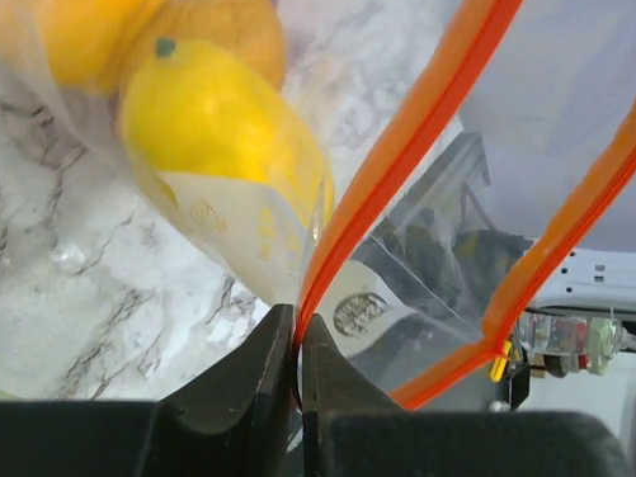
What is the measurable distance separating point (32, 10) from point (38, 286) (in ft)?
0.468

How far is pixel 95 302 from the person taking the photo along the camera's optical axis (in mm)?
296

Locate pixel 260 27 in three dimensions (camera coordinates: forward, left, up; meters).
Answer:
(0.220, 0.025, 0.092)

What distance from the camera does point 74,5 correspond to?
7.68 inches

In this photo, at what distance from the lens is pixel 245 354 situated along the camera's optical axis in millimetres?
102

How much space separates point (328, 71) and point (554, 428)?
479 mm

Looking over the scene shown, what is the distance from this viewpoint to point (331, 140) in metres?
0.485

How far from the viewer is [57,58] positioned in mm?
203

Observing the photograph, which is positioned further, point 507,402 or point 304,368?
point 507,402

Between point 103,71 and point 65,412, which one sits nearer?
point 65,412

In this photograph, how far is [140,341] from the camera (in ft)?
1.049

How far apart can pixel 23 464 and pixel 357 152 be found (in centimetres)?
50.7

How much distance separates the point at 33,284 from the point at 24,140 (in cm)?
7.8

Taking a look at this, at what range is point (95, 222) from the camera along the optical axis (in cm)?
29.6

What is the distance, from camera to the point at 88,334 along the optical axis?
0.292 meters

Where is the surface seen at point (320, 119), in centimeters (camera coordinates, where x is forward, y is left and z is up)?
(47.1, -0.2, 11.1)

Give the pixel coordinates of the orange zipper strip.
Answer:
[404, 155]

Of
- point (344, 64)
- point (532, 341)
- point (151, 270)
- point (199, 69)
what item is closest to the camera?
point (199, 69)
